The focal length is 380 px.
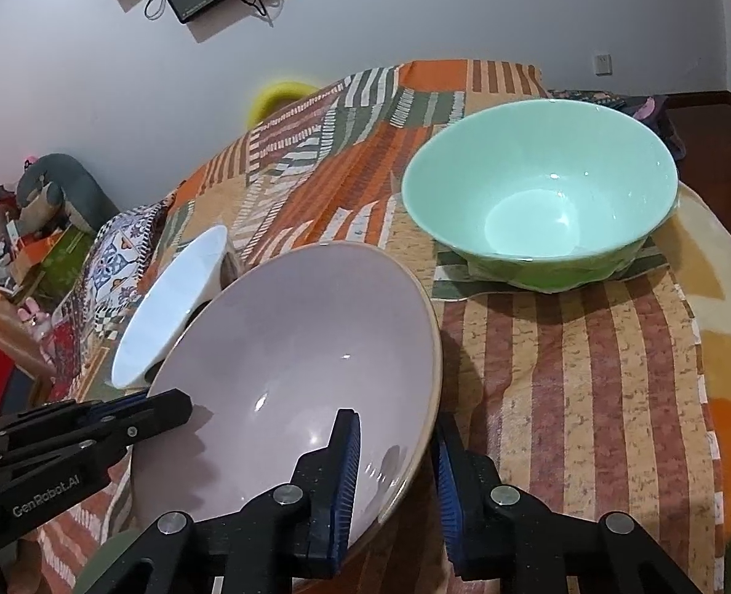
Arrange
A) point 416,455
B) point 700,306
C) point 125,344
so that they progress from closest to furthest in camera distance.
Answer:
point 416,455
point 700,306
point 125,344

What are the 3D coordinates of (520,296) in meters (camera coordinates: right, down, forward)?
(0.077, -0.001, 0.179)

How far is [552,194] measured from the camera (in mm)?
211

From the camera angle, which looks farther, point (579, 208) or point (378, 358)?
point (579, 208)

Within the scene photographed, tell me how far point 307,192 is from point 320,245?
0.799ft

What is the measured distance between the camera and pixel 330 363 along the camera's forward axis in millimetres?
181

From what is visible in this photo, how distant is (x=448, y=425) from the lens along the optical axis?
0.345 ft

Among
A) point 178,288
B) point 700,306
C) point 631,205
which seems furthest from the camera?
point 178,288

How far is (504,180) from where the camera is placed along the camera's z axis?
0.742 feet

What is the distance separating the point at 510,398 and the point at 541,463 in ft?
0.105

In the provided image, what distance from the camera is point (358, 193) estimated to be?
0.326 m

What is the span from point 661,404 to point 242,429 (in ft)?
0.638

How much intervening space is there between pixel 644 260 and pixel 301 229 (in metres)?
0.252

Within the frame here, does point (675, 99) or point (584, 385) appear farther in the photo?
point (675, 99)

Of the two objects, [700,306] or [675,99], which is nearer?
[700,306]

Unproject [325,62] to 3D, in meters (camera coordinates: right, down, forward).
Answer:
(-0.153, -0.832, 1.157)

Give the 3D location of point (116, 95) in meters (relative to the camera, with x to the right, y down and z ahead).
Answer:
(-0.986, -0.818, 1.104)

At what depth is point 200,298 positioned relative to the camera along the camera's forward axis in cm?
20.9

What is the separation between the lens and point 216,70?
3.695ft

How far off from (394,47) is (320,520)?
1.412 meters

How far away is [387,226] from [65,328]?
923 millimetres

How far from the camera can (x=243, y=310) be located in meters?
0.198

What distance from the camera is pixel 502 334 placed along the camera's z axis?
0.552ft
